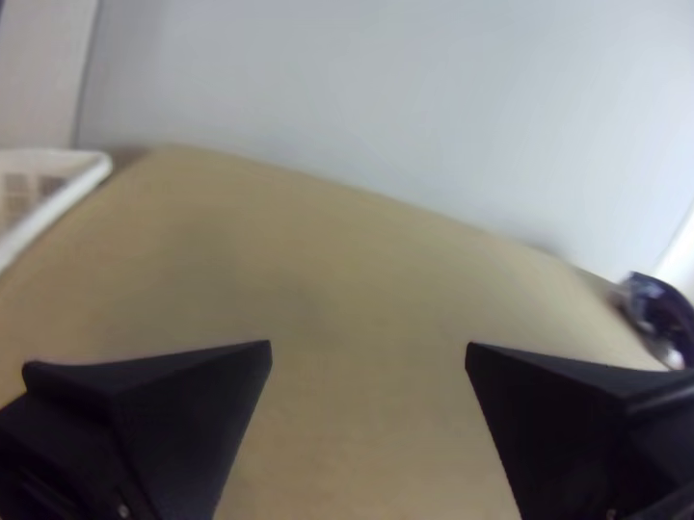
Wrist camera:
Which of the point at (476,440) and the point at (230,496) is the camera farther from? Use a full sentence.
Comparing how far the point at (476,440) and the point at (230,496) are from the camera, the farther is the point at (476,440).

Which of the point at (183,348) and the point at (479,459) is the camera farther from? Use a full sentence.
Comparing how far the point at (183,348) and the point at (479,459) are from the camera, the farther is the point at (183,348).

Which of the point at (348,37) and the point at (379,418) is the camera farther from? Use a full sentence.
Comparing how far the point at (348,37) and the point at (379,418) are from the camera, the farther is the point at (348,37).

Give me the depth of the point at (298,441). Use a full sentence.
The point at (298,441) lies at roughly 0.192 m from the camera.

